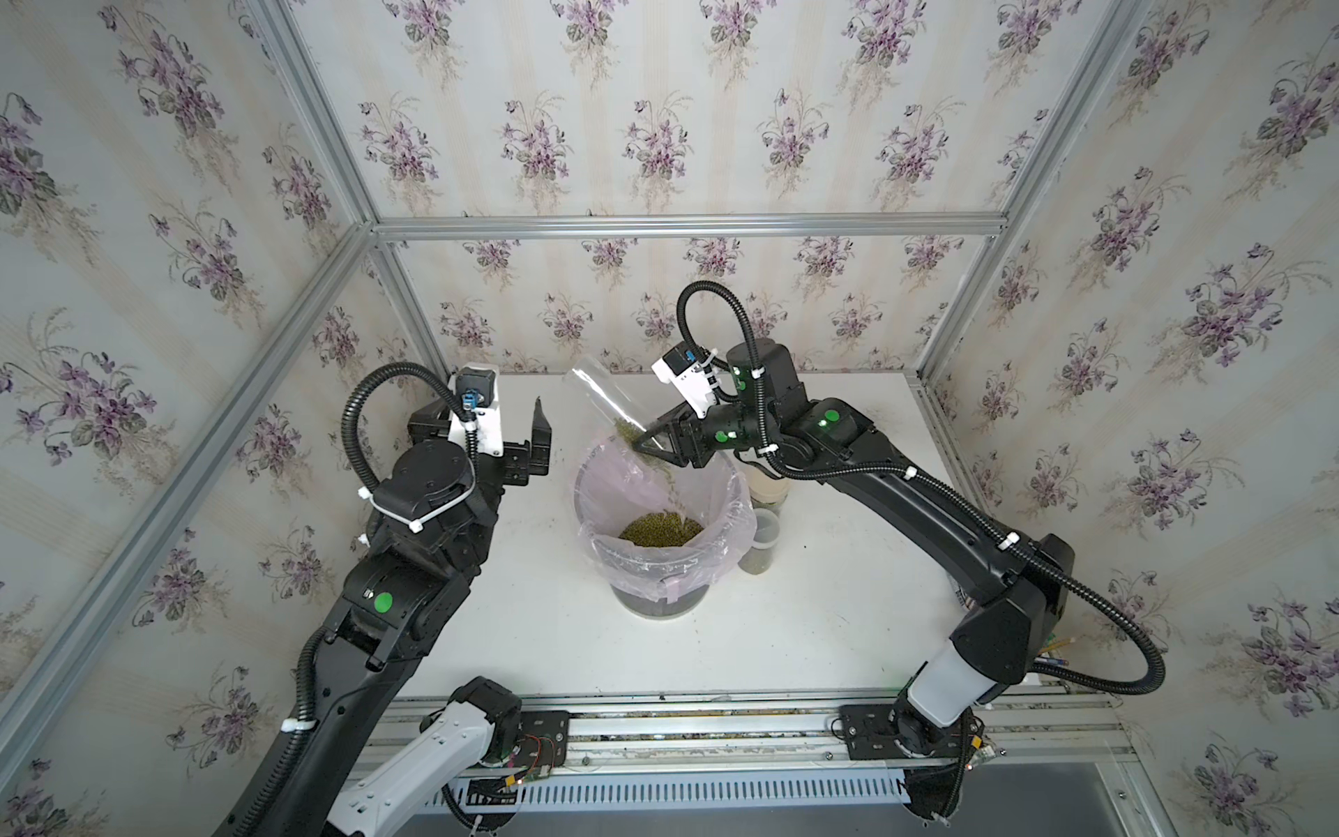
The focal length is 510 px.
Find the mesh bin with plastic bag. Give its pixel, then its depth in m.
(618, 483), 0.828 m
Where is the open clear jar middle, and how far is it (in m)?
(767, 522), 0.878 m
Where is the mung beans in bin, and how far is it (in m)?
(664, 529), 0.930 m
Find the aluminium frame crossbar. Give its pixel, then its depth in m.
(868, 222), 0.971 m
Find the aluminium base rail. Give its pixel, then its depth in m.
(771, 752), 0.740 m
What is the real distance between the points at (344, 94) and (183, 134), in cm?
27.4
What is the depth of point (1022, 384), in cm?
99.2
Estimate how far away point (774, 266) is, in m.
1.075
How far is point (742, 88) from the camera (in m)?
0.834
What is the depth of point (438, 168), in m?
0.902
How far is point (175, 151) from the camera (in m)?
0.599
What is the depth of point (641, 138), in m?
0.887
